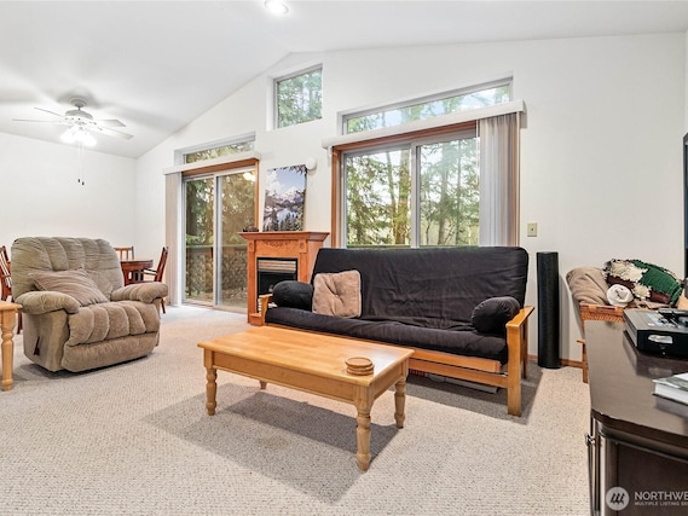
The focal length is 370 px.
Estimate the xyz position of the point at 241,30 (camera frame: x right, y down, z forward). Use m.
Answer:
(-1.08, -2.38, 3.80)

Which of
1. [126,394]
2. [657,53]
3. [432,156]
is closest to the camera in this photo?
[126,394]

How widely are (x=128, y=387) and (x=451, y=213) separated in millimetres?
2976

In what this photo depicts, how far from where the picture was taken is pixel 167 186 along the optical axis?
18.3 ft

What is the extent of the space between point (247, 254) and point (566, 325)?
144 inches

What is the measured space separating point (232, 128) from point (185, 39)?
1311mm

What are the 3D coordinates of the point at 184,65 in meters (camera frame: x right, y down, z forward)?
(-1.85, -2.22, 4.16)

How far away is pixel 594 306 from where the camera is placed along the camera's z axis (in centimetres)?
241

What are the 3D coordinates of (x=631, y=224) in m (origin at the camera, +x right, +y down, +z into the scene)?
(2.10, -0.25, 2.77)

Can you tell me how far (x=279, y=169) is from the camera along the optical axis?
450 centimetres

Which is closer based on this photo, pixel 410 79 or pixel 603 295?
pixel 603 295

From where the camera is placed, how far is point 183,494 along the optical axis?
4.34 ft

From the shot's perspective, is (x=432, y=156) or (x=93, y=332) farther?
(x=432, y=156)

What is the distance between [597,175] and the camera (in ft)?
9.41

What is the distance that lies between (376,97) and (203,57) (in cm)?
204

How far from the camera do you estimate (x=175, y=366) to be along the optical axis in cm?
276

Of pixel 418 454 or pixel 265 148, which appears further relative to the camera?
pixel 265 148

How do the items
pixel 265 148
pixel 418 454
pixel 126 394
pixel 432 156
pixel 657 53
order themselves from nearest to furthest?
1. pixel 418 454
2. pixel 126 394
3. pixel 657 53
4. pixel 432 156
5. pixel 265 148

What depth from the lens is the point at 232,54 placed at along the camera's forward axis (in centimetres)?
417

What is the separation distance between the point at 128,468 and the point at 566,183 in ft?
11.0

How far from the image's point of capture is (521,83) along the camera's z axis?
3123 mm

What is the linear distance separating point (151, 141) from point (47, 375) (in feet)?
14.1

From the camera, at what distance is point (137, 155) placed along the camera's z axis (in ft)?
19.9
